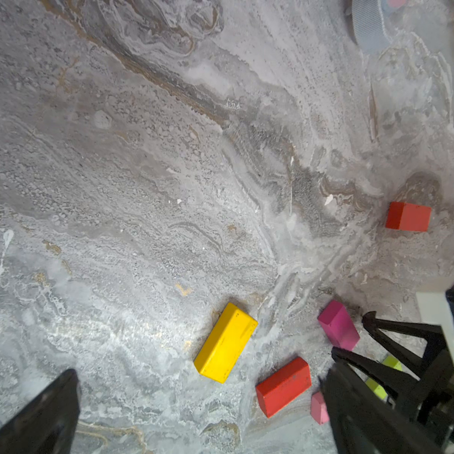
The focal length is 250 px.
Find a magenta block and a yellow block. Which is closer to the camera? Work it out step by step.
Magenta block: at (334, 319), depth ≈ 26.9 cm
Yellow block: at (215, 360), depth ≈ 21.3 cm
Depths: 21.3 < 26.9
Closer: yellow block
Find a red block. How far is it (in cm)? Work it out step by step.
Position in the image: (289, 382)
Endpoints: (259, 404), (309, 369)
Size in the image = √((309 − 259)² + (404 − 369)²) = 61 px
Real size ≈ 6.3 cm
Depth = focal length × real size ÷ size in the image = 250 × 6.3 ÷ 61 = 25.8 cm
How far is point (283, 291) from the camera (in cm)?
25.1
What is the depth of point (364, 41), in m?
0.217
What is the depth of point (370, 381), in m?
0.294
